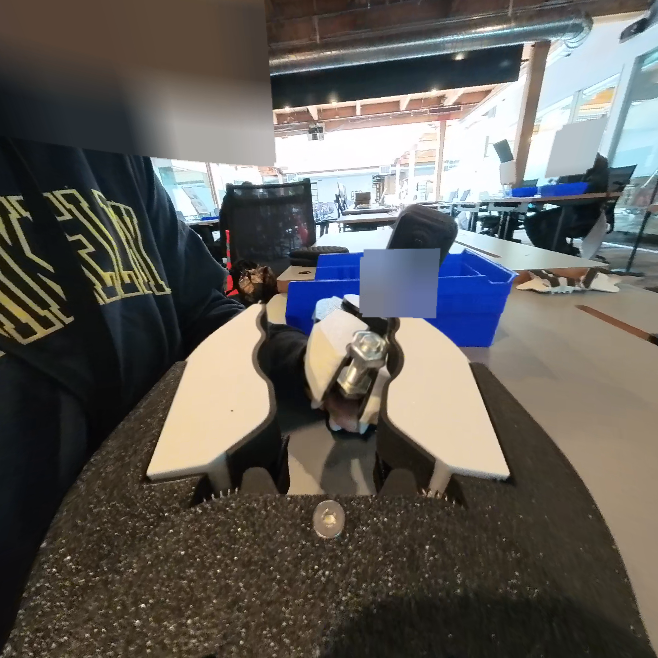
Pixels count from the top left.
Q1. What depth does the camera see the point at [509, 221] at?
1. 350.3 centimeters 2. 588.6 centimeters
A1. 1. 350.3 centimeters

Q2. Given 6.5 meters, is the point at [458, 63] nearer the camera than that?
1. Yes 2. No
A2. 1. Yes

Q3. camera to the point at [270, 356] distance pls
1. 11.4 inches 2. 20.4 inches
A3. 1. 11.4 inches

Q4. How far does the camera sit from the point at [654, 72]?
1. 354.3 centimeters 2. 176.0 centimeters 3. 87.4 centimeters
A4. 1. 354.3 centimeters

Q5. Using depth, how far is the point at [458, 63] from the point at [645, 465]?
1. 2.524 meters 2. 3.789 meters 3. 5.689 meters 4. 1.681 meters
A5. 3. 5.689 meters

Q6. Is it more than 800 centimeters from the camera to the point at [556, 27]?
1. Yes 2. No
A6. 2. No

